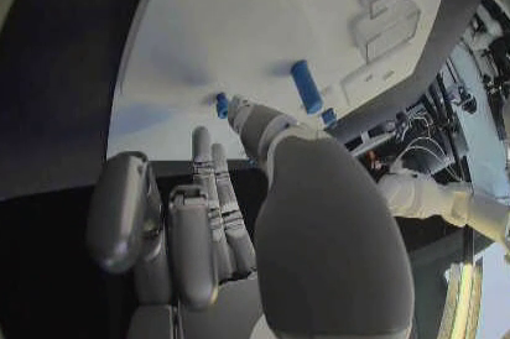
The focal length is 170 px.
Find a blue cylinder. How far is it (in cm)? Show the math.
Location: (311, 99)
Opposite edges: (296, 62), (316, 111)
Apparent size = √((316 - 296)² + (111 - 62)²) = 53 px
True size ≈ 4.3 cm
Distance from the camera = focal length × true size / apparent size = 170 × 4.3 / 53 = 13.8 cm
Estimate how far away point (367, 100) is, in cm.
30.7
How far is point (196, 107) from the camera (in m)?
0.15
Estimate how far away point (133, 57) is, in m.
0.07
